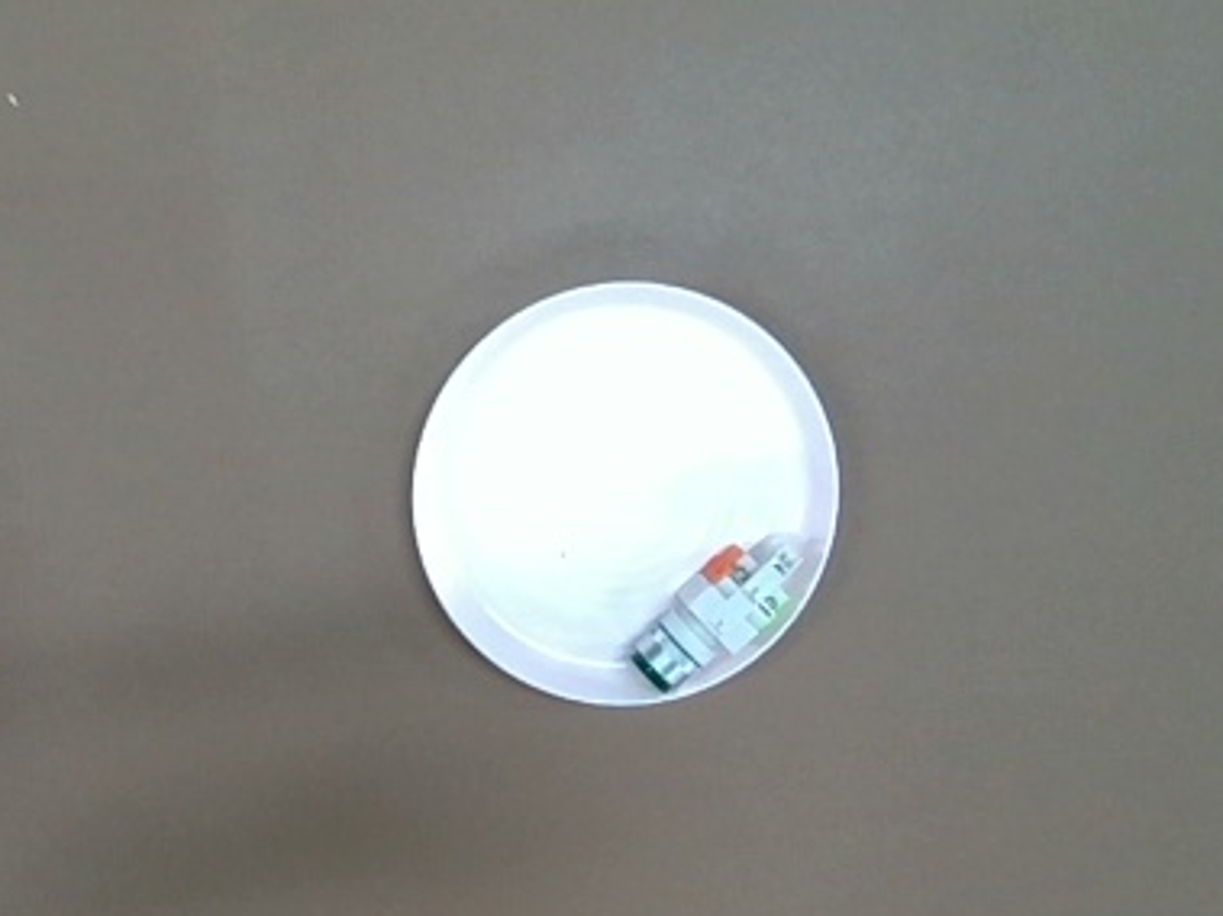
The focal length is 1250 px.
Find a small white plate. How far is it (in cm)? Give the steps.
Location: (627, 433)
Edge pixels: (414, 495), (837, 495)
Apparent size = 837 - 414 = 423 px
True size ≈ 18.5 cm
Depth = focal length × true size / apparent size = 1250 × 18.5 / 423 = 54.7 cm
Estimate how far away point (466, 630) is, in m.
0.563
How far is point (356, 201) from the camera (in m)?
0.545
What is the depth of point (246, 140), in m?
0.543
